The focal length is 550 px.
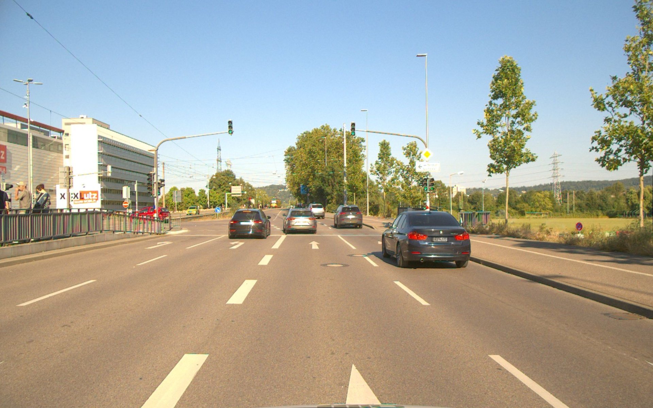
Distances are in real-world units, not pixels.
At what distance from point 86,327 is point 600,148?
619 inches

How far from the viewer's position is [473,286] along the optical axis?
35.7ft

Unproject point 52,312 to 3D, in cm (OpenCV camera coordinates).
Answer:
(-407, 155, 802)

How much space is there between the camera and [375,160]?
62.8 meters

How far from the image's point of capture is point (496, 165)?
2831cm

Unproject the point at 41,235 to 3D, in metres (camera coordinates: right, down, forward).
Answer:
(-8.81, 0.99, 16.64)

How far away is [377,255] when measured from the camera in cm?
1781

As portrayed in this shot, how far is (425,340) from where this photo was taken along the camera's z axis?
6466 millimetres

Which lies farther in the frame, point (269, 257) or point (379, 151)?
point (379, 151)

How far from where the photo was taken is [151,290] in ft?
33.2

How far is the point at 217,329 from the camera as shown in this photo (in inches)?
272

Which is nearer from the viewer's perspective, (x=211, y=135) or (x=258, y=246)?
(x=258, y=246)

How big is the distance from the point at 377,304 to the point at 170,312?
3.18 m

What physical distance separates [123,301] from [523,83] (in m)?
25.3

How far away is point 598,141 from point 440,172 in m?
18.4

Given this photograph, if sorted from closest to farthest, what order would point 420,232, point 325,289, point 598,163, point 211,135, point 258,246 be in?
point 325,289 → point 420,232 → point 598,163 → point 258,246 → point 211,135

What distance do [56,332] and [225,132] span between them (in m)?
28.4

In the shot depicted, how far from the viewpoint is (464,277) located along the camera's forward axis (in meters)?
12.2

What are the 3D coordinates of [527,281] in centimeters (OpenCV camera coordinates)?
(412, 162, 1155)

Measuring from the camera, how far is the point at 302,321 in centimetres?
744

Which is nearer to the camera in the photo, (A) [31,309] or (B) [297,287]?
(A) [31,309]

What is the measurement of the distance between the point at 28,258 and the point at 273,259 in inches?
265

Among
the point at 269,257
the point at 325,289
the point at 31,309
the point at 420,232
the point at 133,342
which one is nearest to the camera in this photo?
the point at 133,342
